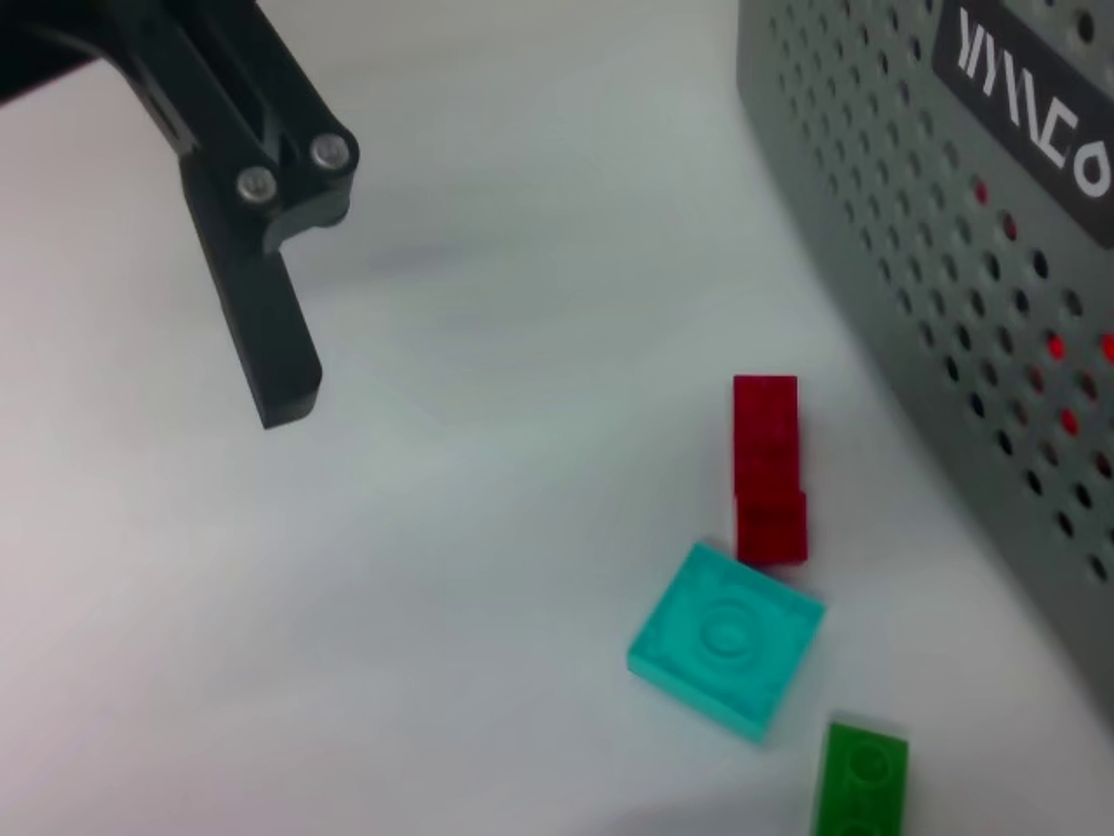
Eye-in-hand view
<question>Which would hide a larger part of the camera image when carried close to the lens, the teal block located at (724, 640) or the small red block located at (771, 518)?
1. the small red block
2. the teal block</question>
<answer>2</answer>
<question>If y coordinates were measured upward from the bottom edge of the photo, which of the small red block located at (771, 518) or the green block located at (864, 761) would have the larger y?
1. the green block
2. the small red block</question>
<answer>2</answer>
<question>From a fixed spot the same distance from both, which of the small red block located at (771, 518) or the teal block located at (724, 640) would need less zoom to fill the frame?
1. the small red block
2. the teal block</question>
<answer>2</answer>
